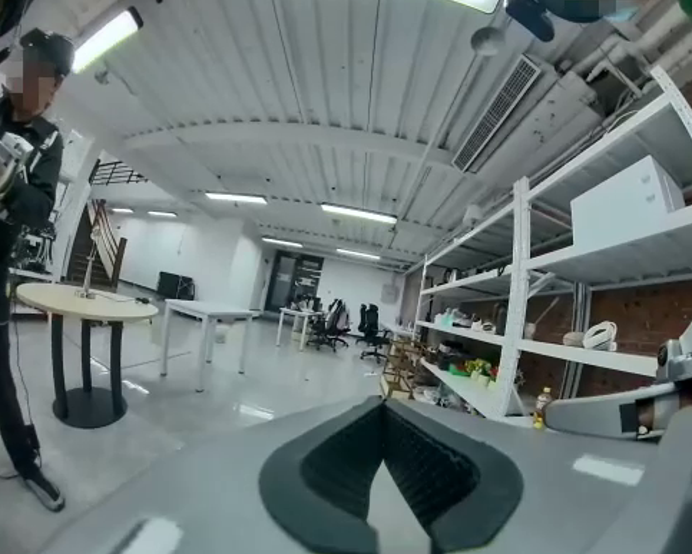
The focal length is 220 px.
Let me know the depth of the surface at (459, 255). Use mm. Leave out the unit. 2235
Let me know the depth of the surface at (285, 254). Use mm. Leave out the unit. 5823
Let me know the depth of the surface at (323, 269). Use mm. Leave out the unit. 5731
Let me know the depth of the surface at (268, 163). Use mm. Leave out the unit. 3079
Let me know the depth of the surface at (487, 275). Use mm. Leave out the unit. 1255
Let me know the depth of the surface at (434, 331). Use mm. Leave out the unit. 3279
